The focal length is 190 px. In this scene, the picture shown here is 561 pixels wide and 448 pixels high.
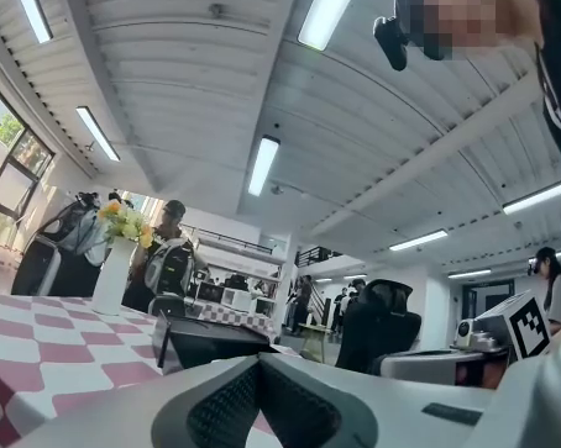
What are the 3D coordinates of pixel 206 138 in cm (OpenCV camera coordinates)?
(-104.1, -127.7, 255.4)

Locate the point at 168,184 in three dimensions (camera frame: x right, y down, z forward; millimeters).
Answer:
(-2467, -960, 3787)

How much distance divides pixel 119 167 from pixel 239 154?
9.377 ft

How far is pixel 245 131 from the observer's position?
7.768 ft

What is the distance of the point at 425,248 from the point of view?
4013mm

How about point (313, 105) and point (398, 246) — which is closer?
point (313, 105)

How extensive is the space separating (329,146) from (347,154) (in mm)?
281

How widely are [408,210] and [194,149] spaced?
3.776 meters

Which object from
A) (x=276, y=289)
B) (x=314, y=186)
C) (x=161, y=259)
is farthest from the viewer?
(x=276, y=289)

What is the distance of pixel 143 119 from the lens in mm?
2219

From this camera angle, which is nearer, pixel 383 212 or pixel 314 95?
pixel 314 95

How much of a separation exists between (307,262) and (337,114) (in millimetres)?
3990

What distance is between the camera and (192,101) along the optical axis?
199.9 cm

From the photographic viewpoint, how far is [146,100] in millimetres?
1939

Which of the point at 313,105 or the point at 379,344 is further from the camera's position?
the point at 313,105

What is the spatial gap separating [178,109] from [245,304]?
265.0cm

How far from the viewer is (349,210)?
11.181ft

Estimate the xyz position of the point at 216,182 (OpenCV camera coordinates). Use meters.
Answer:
(-1.209, -0.836, 3.494)

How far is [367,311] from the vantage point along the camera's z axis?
0.850 m

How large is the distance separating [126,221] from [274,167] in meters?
2.662

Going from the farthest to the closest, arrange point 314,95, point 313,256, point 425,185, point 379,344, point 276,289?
point 313,256 > point 276,289 > point 425,185 > point 314,95 > point 379,344

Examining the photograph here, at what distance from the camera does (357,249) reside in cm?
466.0

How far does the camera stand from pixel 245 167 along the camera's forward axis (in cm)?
276.5
